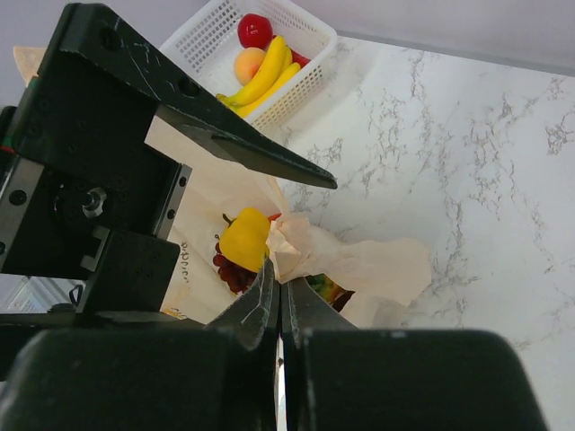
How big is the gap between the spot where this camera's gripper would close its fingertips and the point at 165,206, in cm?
6.8

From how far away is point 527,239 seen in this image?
465mm

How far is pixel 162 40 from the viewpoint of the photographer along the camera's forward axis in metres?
0.821

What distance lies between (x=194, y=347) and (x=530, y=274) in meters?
0.531

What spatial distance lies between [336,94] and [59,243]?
0.613 metres

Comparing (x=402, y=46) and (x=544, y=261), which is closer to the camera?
(x=544, y=261)

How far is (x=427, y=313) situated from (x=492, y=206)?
0.180m

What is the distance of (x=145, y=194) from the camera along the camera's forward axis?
0.170 m

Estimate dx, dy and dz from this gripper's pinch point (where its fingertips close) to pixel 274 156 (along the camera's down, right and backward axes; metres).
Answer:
(-0.049, -0.004, -0.020)

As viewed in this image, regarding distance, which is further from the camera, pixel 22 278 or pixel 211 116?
pixel 22 278

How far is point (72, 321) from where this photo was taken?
0.132 metres

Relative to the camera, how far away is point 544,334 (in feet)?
1.379

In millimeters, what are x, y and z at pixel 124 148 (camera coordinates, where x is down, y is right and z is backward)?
(-30, -71, -154)

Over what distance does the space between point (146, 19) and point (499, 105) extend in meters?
0.731

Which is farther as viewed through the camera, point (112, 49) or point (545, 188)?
point (545, 188)

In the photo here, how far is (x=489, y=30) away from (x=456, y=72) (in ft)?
0.239

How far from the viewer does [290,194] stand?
62.4 centimetres

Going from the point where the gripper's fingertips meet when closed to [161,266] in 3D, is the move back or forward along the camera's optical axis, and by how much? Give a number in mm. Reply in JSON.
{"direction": "forward", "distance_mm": 21}

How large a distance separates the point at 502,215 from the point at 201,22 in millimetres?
706

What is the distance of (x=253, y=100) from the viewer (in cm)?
65.9

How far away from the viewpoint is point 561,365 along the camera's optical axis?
40.4 cm

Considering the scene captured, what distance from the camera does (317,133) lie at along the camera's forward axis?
2.143 feet

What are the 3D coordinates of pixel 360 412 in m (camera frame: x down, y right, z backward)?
(0.016, 0.006, -0.029)

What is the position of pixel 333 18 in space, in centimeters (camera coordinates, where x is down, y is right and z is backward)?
(-41.5, 10.0, -72.9)

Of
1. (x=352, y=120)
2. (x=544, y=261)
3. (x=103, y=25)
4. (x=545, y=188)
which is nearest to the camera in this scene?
(x=103, y=25)

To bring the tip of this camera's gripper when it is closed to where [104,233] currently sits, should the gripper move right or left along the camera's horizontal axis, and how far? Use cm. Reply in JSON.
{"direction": "left", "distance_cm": 7.5}

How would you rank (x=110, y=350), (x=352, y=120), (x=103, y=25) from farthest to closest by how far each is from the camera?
(x=352, y=120)
(x=103, y=25)
(x=110, y=350)
